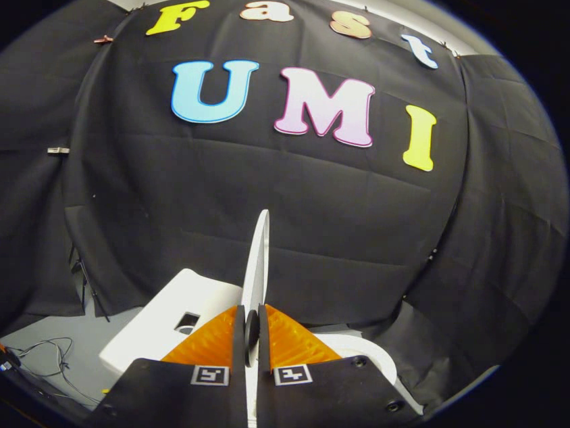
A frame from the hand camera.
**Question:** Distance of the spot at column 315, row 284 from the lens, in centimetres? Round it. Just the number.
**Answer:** 98

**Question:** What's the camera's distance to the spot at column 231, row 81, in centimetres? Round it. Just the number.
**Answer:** 67

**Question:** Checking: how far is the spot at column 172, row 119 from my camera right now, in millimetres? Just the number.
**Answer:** 689

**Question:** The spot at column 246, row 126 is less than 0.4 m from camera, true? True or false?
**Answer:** false

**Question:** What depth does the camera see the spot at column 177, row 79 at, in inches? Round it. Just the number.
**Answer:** 25

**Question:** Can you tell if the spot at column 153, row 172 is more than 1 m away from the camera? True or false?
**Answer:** false

